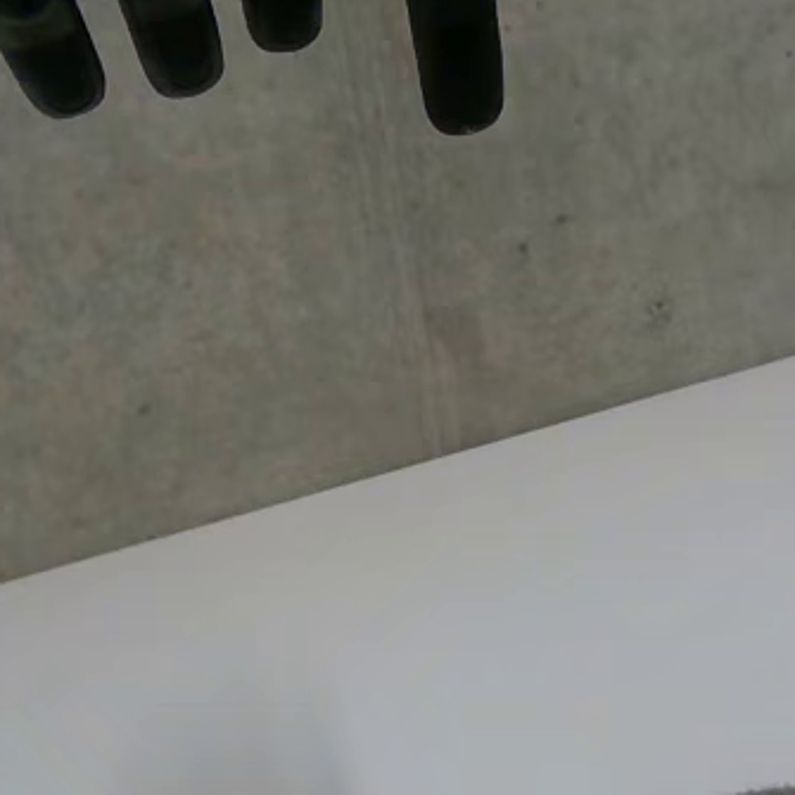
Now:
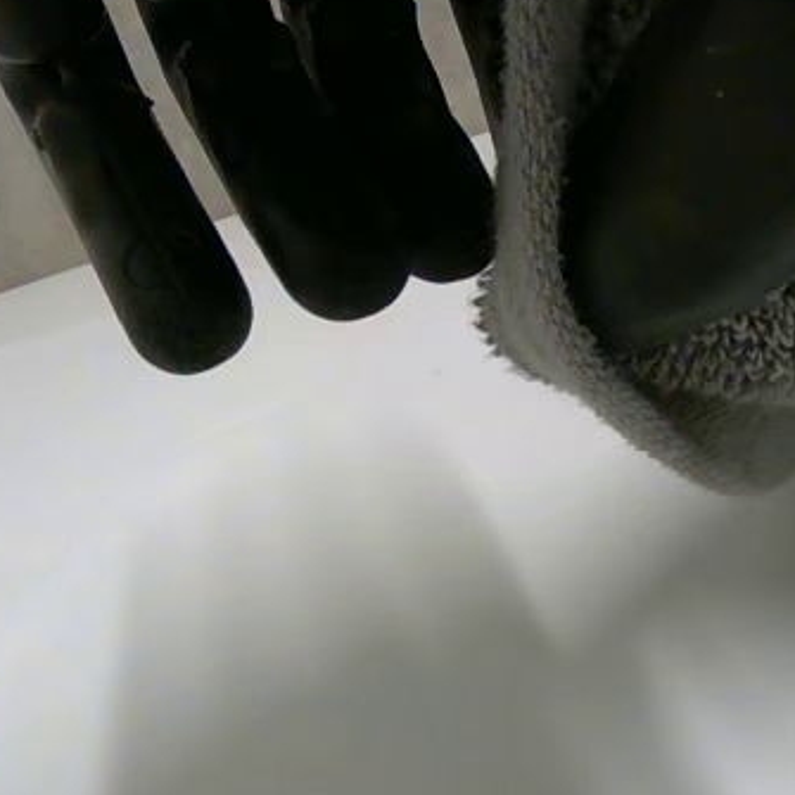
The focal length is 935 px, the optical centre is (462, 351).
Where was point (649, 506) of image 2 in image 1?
out of view
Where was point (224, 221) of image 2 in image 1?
[37, 581]
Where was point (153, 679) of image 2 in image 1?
out of view
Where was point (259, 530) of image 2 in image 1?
out of view
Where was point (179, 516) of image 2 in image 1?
out of view
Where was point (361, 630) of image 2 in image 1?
out of view
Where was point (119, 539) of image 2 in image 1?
out of view
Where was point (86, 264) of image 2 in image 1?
out of view
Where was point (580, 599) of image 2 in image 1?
out of view
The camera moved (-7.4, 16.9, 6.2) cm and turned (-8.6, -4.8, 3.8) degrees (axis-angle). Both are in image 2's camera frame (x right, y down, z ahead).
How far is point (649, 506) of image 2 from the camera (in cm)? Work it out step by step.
Match in image 1: out of view, so can't triangulate
Estimated depth ≈ 22.2 cm
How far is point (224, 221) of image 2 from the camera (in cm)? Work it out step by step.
Match in image 1: (37, 581)
Lens distortion: small
Without the rotation = (37, 581) rotated by (8.6, 4.8, -3.8) degrees = (149, 455)
Shift in y = 455 − 221 = 234 px
Pixels from centre = 455 − 351 = 104 px
Depth = (focal length × move down − pixels from centre × move ahead) / shift = (935 × 16.9 − 104 × 6.2) / 234 = (15801.5 − 644.8) / 234 = 15156.7 / 234 = 64.8 cm
